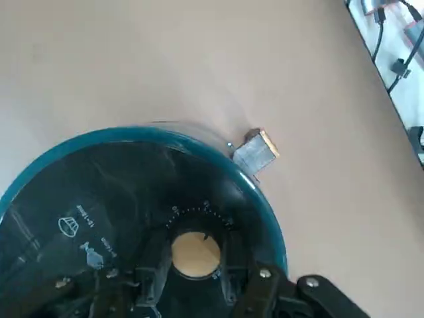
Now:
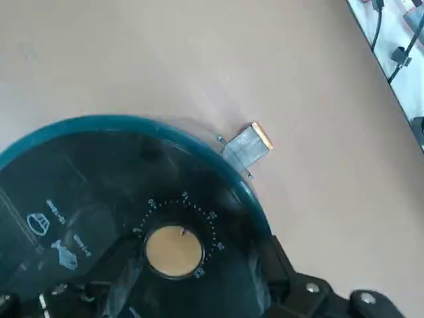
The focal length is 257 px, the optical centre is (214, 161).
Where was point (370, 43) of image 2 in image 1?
[371, 54]
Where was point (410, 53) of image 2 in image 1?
[409, 66]
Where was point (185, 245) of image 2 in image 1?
[206, 250]
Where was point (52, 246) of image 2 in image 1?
[81, 247]
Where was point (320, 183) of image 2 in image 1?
[320, 188]
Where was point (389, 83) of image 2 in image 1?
[389, 93]
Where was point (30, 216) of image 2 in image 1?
[61, 220]
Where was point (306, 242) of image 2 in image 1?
[306, 244]
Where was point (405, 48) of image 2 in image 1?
[404, 60]
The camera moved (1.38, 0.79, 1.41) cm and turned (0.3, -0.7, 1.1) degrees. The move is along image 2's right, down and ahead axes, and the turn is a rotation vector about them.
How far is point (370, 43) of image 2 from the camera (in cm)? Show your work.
In image 1: (371, 54)
Lens distortion: small
With the camera's turn undone = (371, 54) rotated by (-0.3, 0.7, -1.1) degrees = (373, 52)
Shift in y = 52 - 43 = 9 px, too small to triangulate
Depth by eye: about 39.6 cm
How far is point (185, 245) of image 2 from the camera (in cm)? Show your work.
In image 1: (206, 250)
Lens distortion: small
With the camera's turn undone = (206, 250) rotated by (-0.3, 0.7, -1.1) degrees = (211, 252)
Shift in x = 211 - 185 = 26 px
Pixels from centre = 211 - 214 = -3 px
Depth = (focal length * move right - pixels from centre * move ahead) / shift = (257 * 1.38 - (-3) * 1.41) / 26 = (354.66 - (-4.23)) / 26 = 358.89 / 26 = 13.8 cm
